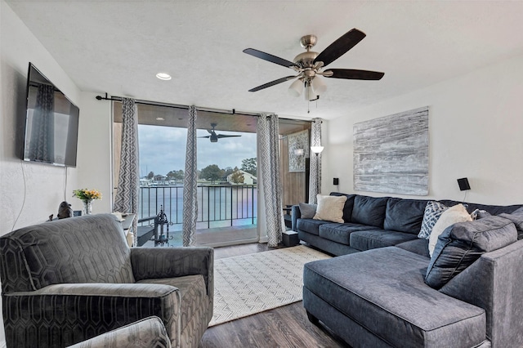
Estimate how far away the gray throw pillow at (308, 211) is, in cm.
435.2
